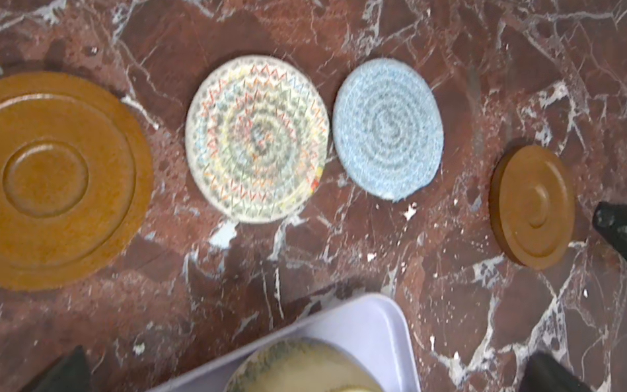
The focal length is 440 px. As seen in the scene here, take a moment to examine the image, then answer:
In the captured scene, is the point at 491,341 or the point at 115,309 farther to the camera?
the point at 491,341

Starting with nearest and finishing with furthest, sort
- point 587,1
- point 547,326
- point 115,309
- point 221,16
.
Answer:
point 115,309 < point 221,16 < point 547,326 < point 587,1

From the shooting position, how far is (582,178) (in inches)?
19.14

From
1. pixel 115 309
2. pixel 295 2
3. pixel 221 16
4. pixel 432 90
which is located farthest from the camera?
pixel 432 90

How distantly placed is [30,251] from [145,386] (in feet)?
0.330

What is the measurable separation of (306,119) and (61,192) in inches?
6.33

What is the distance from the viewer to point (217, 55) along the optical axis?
291 mm

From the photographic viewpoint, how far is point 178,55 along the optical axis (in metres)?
0.279

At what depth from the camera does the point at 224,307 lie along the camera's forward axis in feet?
0.987

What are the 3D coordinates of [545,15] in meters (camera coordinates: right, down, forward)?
(0.247, -0.182, 0.459)

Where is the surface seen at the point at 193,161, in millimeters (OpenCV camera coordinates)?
(-76, -22, 279)

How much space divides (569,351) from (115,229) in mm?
442

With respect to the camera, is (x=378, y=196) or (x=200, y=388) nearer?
(x=200, y=388)

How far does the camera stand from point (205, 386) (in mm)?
293

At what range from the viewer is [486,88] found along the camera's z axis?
0.416 m

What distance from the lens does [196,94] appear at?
10.97 inches

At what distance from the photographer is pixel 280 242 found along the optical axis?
1.044 feet

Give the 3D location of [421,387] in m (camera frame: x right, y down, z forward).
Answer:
(0.085, 0.138, 0.382)

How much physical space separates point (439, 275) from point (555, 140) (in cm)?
20.1

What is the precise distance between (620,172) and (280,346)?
0.463 m

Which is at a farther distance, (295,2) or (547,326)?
(547,326)

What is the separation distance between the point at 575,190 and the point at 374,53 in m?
0.279

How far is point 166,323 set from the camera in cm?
28.3
